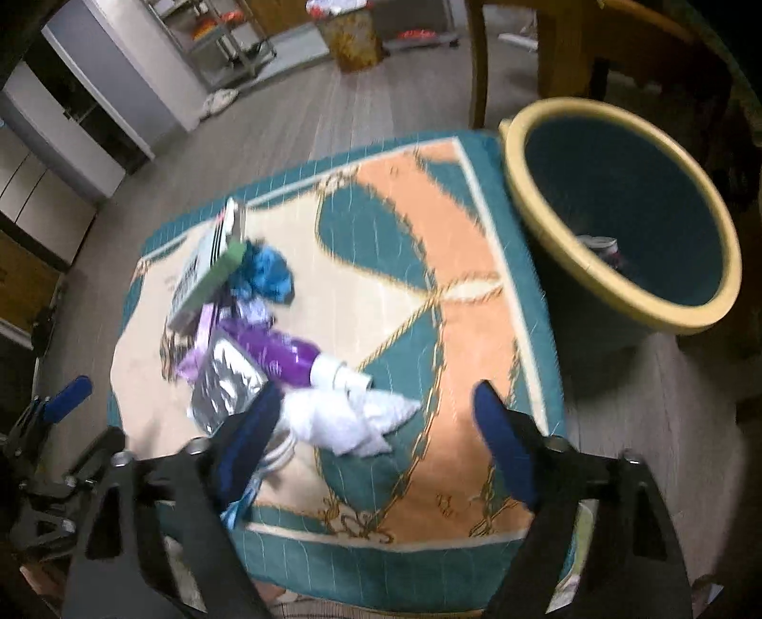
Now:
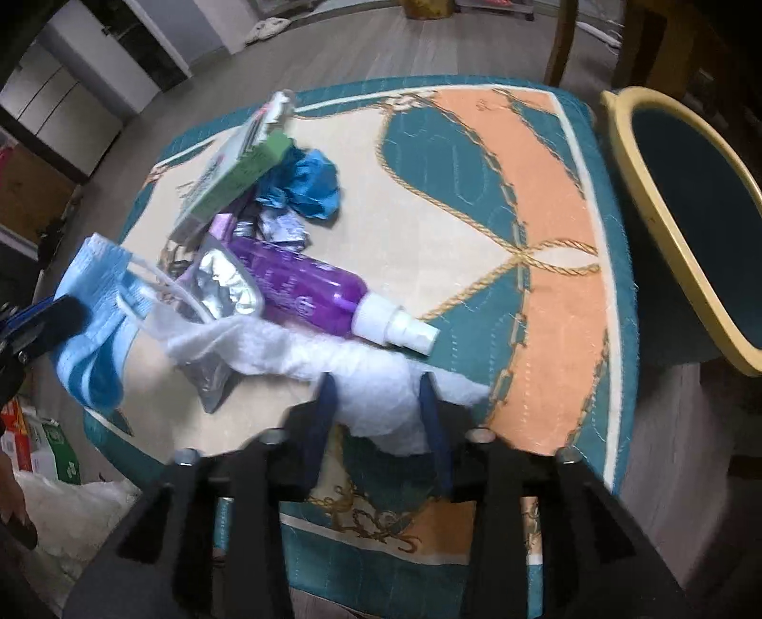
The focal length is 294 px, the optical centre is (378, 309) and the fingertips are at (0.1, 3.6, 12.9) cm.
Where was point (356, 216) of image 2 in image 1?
[306, 292]
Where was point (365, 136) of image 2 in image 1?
[306, 222]
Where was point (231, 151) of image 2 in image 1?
[204, 255]
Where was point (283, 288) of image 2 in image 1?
[259, 356]
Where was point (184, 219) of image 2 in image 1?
[177, 313]
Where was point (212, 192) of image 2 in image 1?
[196, 291]
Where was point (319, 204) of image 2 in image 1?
[277, 289]
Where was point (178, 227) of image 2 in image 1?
[174, 319]
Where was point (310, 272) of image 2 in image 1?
[277, 342]
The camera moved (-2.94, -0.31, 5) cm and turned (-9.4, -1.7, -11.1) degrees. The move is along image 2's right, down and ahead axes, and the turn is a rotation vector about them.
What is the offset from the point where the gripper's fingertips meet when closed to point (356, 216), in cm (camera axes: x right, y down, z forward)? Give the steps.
Match in image 1: (306, 292)
Lens distortion: small
Without the rotation = (306, 292) rotated by (9.4, 1.7, 11.1) degrees = (323, 230)
Shift in x = 323 − 356 = -33 px
Pixels from centre = 323 − 378 = -55 px
Depth = (focal length × move right − pixels from centre × move ahead) / shift = (294 × (-2.94) − (-55) × 5) / (-33) = (-864.36 − (-275)) / (-33) = -589.36 / (-33) = 17.9 cm
Right of the camera ≈ -1.3 cm
Down from the camera ≈ -5.8 cm
From the fingertips = (right, down, depth) − fingertips = (-1.3, -5.8, 17.9) − (0.1, 3.6, 12.9) = (-1.4, -9.4, 5.0) cm
Between the fingers? no
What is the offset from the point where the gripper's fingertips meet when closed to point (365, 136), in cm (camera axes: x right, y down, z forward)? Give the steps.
Match in image 1: (306, 222)
Lens distortion: too large to triangulate
Depth by eye ≈ 19.4 cm
Right of the camera ≈ -0.9 cm
Down from the camera ≈ -13.0 cm
From the fingertips = (right, down, depth) − fingertips = (-0.9, -13.0, 19.4) − (0.1, 3.6, 12.9) = (-1.0, -16.6, 6.5) cm
Between the fingers? no
